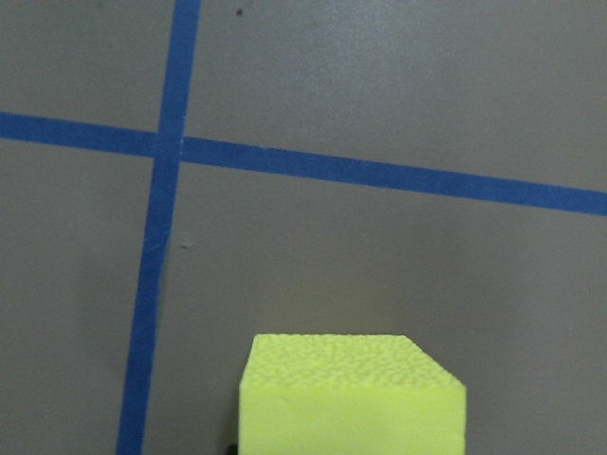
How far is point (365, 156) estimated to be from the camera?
0.585 ft

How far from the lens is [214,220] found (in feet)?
0.570

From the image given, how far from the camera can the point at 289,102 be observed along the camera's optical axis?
17.6 cm

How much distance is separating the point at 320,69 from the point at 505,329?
5.20 inches

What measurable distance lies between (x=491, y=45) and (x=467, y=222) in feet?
0.246

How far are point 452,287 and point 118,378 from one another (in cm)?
13.9

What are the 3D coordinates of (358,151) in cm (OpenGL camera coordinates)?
(2.2, 3.0, -17.8)

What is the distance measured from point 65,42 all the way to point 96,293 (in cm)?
9.9

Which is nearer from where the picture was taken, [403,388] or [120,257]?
[403,388]

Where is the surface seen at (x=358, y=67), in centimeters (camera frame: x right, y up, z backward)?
(2.2, 6.4, -17.8)

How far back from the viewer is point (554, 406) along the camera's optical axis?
18.4 centimetres

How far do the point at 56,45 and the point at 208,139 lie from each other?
0.068m

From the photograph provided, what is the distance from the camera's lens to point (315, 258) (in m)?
0.177

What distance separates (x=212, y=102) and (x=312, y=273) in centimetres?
7.9

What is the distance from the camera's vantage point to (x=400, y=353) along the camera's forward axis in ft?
0.494

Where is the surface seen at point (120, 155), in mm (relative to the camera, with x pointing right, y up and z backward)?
(-72, 27, -171)

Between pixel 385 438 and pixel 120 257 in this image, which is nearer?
pixel 385 438

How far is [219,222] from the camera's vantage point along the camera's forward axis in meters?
0.174

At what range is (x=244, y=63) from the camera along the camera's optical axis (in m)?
0.175

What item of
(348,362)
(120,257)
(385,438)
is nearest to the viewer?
(385,438)

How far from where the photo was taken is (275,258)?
0.576ft

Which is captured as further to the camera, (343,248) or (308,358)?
(343,248)

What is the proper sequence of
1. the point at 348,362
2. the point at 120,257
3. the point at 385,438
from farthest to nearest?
1. the point at 120,257
2. the point at 348,362
3. the point at 385,438
